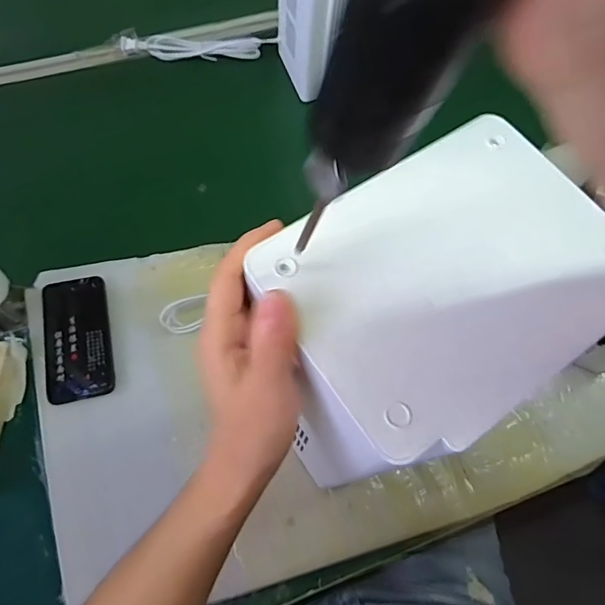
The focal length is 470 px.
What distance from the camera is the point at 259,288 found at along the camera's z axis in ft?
0.806

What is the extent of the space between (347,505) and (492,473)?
6.83 inches

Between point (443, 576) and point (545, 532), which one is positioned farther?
point (545, 532)

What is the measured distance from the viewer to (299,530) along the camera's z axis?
20.59 inches

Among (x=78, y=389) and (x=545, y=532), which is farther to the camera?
(x=545, y=532)

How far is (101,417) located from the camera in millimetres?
557

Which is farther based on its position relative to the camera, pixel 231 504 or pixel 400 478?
pixel 400 478

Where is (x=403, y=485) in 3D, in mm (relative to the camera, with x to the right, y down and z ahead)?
(118, 213, 546)

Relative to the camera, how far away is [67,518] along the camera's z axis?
51.7 cm

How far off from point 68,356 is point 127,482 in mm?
168

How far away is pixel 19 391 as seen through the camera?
22.66 inches

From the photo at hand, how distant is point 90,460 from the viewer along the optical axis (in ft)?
1.770

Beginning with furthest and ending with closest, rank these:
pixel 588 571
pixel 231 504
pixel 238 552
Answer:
pixel 588 571, pixel 238 552, pixel 231 504

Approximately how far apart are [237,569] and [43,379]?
317 millimetres

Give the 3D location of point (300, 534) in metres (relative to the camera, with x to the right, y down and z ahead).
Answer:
(-0.002, 0.258, 0.522)

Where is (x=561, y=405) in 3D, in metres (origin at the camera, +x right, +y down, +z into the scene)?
(0.325, 0.130, 0.591)

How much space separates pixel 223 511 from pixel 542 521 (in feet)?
4.121

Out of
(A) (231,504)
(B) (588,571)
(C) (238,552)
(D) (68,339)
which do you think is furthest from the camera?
(B) (588,571)

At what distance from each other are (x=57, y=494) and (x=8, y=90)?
0.648 metres

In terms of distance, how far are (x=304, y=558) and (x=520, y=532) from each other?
3.185 ft

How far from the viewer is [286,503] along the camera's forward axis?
1.742ft

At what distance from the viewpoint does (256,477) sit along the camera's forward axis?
26.3 centimetres

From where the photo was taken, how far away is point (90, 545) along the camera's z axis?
0.509 metres
